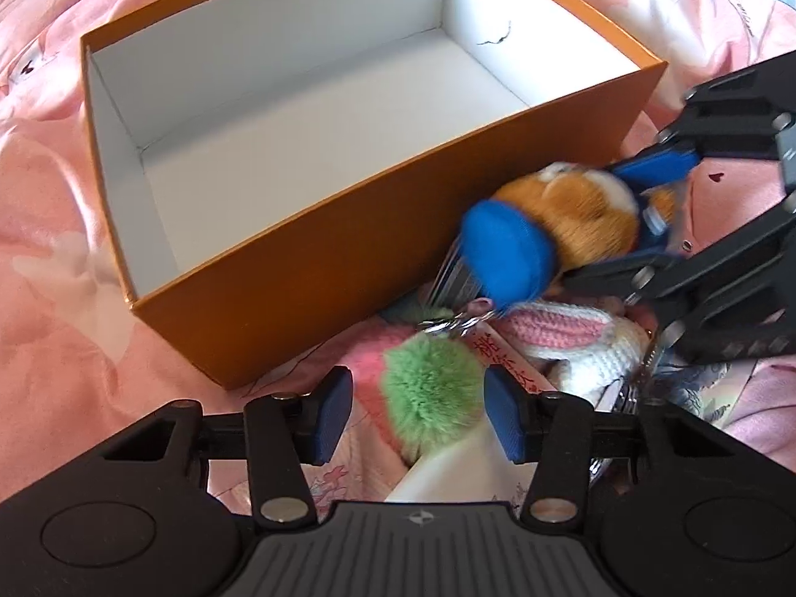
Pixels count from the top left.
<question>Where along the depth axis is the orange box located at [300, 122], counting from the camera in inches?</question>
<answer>12.7 inches</answer>
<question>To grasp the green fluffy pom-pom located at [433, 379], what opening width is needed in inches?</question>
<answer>1.8 inches</answer>
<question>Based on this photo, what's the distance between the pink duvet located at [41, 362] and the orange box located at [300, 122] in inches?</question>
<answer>9.5 inches</answer>
